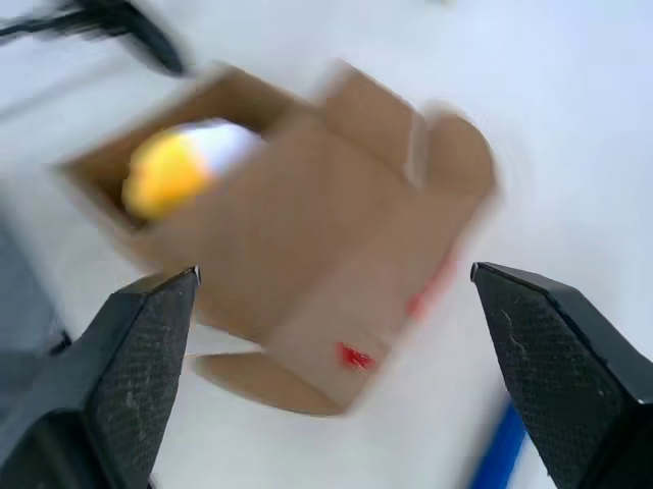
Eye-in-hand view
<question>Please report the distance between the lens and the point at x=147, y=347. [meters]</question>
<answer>0.070 m</answer>
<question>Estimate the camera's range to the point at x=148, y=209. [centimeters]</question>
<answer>25.6 cm</answer>
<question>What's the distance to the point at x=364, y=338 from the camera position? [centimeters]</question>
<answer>20.5 cm</answer>
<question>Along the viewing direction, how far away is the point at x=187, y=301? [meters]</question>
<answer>0.097 m</answer>
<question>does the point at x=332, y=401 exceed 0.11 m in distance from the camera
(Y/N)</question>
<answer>Y</answer>
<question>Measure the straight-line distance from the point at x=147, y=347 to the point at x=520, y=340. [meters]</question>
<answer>0.071 m</answer>
